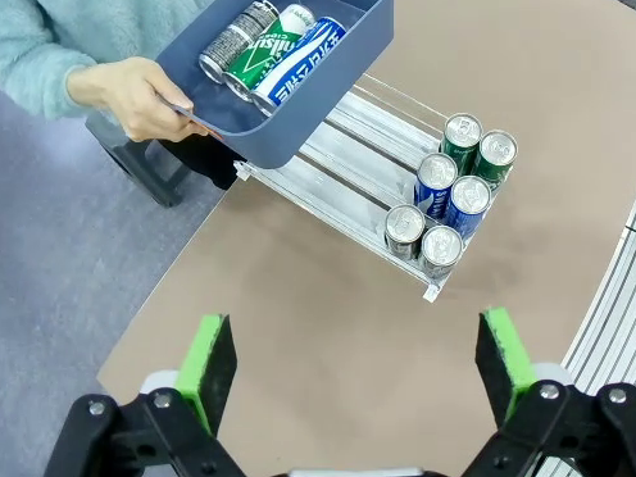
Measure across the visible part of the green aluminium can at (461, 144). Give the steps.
True size ~ 4.8 cm
Edges: (443, 140), (478, 149)
Size in pixels = sqrt((478 - 443)**2 + (149 - 140)**2) = 36 px
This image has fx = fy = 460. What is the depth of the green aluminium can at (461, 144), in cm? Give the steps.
Depth = focal length * true size / size in pixels = 460 * 4.8 / 36 = 61.3 cm
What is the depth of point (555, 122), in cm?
75.2
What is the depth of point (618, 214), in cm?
68.2
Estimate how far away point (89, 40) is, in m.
0.574
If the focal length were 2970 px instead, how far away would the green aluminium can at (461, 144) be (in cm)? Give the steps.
Depth = focal length * true size / size in pixels = 2970 * 4.8 / 36 = 396.0 cm
